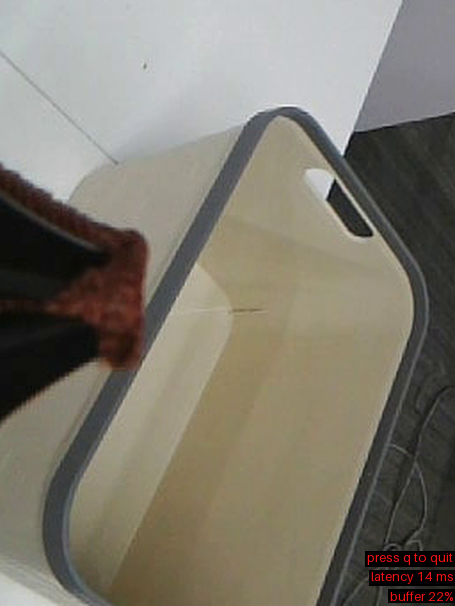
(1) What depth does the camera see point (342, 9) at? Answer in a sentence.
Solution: Seen from the camera, point (342, 9) lies at a depth of 41.2 inches.
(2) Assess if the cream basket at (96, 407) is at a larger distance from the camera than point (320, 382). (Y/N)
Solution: N.
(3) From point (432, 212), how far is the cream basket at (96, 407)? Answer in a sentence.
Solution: Point (432, 212) and the cream basket at (96, 407) are 94.0 inches apart.
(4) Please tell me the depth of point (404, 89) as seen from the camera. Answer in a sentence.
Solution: The camera is separated from point (404, 89) by 62.2 inches.
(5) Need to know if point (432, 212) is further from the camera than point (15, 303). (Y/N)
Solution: Y.
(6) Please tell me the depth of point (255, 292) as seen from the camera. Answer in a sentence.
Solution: Point (255, 292) lies at roughly 33.4 inches from the camera.
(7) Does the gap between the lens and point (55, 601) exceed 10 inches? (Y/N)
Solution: Y.
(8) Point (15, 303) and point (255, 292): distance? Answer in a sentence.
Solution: Point (15, 303) and point (255, 292) are 29.5 inches apart.
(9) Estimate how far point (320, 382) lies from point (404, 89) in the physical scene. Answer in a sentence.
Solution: The distance from point (404, 89) to point (320, 382) is 38.0 inches.
